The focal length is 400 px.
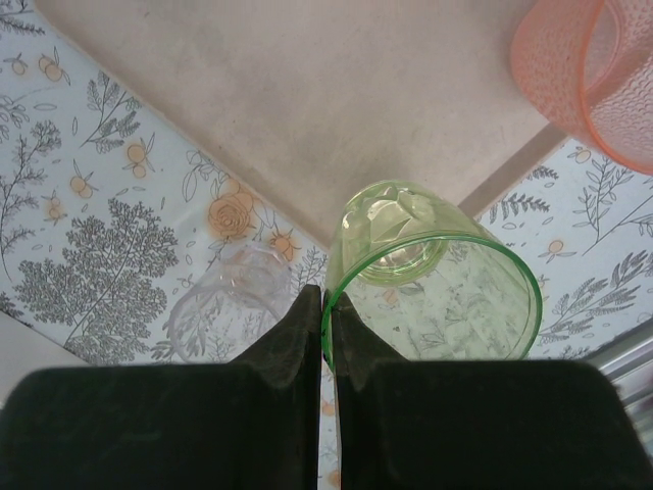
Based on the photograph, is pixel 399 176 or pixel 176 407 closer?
pixel 176 407

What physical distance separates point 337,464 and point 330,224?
235mm

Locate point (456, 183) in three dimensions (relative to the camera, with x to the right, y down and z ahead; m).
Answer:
(0.078, -0.036, 0.232)

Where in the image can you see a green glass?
[429,276]

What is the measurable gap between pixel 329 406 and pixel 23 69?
30.6 cm

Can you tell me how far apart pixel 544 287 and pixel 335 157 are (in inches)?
6.39

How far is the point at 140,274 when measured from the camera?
281 mm

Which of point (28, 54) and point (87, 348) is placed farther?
point (87, 348)

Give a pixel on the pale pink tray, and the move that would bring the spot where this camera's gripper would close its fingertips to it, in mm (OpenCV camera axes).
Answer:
(306, 92), offset (-10, -102, 67)

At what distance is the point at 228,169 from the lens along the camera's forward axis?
0.232 m

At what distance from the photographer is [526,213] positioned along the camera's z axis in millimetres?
241

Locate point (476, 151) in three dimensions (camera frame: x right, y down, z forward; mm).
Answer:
(87, -53, 223)

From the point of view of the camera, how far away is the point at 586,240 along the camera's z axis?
0.803 ft

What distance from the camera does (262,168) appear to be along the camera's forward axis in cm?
23.7

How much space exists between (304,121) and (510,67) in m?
0.111

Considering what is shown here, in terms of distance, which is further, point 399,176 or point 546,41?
point 399,176

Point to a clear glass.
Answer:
(230, 306)

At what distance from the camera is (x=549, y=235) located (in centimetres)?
24.6

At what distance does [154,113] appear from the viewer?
0.749 ft

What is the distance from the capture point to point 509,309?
0.469 ft
